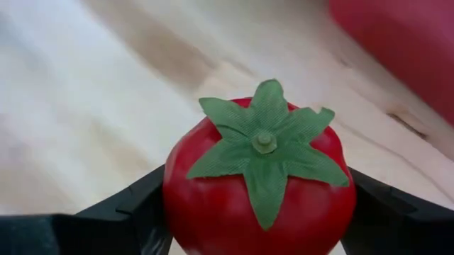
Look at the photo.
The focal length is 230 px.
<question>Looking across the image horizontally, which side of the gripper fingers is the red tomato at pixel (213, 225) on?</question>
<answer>left</answer>
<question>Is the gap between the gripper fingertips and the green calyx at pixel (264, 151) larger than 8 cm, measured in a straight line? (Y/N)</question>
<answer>N.</answer>
